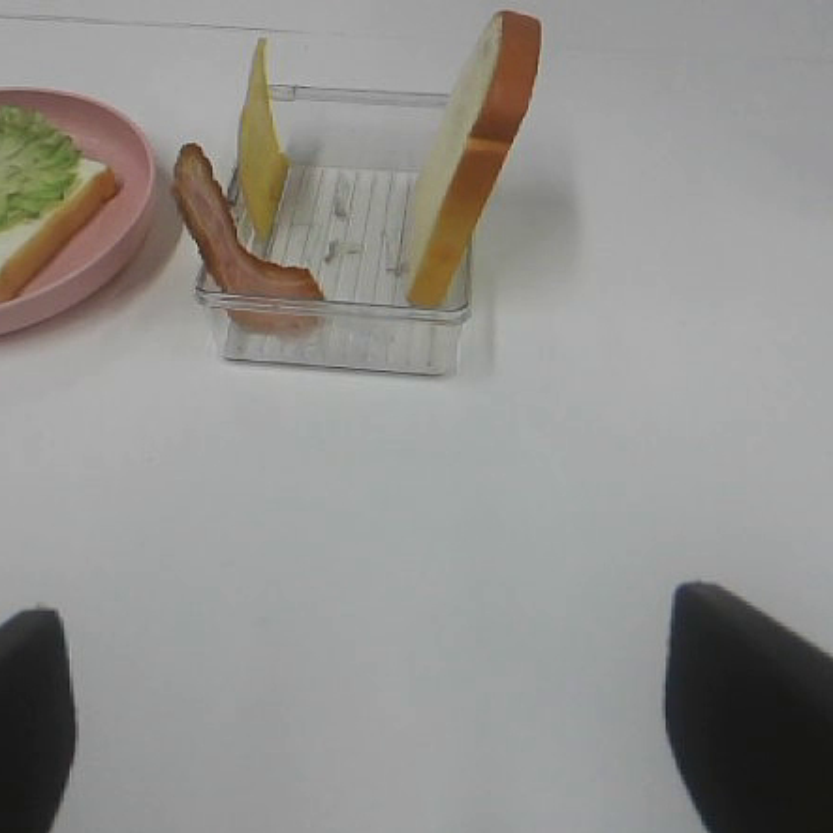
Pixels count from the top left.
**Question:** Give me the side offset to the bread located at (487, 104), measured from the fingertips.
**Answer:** The left/right gap between the gripper fingers and the bread located at (487, 104) measures 6.6 cm right.

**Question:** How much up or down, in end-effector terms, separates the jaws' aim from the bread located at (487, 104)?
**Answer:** The vertical component of the bread located at (487, 104)'s offset from the gripper axis, in the wrist image, is 5.2 cm up.

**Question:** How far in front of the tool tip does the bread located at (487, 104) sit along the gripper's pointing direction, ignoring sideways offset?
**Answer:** Looking down the gripper's axis, the fingertips are behind the bread located at (487, 104) by 33.9 cm.

